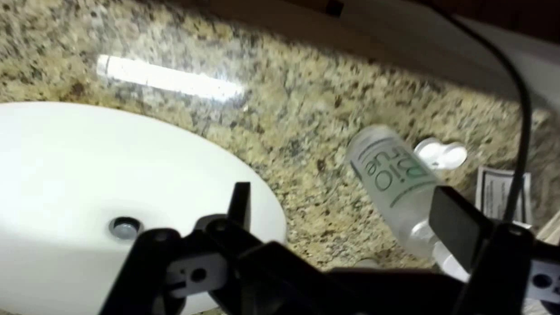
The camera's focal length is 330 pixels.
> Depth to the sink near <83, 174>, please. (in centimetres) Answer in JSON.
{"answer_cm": 39.2}
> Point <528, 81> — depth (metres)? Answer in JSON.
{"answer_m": 0.385}
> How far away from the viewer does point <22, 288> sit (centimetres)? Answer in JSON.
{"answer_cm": 51.8}
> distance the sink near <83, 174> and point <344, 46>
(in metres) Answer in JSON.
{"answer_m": 0.325}
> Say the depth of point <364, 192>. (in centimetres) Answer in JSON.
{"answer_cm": 39.4}
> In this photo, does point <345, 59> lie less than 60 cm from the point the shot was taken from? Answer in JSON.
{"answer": true}
